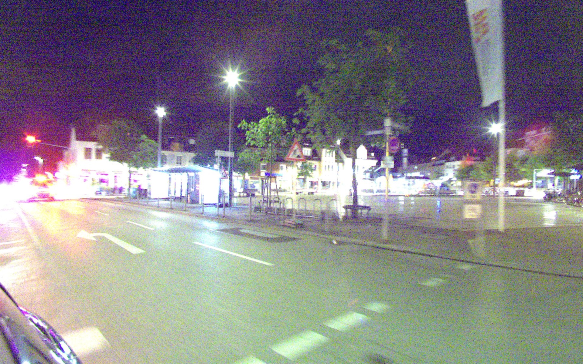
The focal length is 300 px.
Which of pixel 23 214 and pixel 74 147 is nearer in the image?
pixel 23 214

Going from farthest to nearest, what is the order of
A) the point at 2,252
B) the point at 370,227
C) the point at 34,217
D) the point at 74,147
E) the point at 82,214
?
the point at 74,147 > the point at 82,214 > the point at 34,217 > the point at 370,227 > the point at 2,252

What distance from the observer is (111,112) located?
4509cm

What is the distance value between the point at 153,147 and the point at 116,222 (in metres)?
20.2

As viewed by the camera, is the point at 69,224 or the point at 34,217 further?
the point at 34,217

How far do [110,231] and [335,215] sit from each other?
28.4ft

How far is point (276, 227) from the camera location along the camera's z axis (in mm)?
10242

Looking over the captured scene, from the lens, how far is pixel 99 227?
33.1ft

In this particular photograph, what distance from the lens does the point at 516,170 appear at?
60.0m

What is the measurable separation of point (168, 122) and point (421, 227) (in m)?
46.9

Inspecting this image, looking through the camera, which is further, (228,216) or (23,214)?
(23,214)

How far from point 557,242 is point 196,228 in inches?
403

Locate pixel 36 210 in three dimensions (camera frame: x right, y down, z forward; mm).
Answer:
(-14064, 1614, 17042)

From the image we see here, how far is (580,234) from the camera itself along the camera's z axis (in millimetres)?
8653

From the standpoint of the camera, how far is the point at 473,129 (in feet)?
30.8

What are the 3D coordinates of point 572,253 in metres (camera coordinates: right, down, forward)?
(6.21, 1.53, 6.60)

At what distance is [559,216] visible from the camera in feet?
42.9

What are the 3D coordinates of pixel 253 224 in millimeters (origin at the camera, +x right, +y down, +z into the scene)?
(-1215, 1552, 11096)

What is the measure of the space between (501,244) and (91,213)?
55.5ft

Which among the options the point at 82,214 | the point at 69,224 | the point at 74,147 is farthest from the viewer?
the point at 74,147

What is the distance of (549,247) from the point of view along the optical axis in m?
7.06

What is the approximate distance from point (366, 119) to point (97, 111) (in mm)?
44776

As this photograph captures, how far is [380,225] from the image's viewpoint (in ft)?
34.4
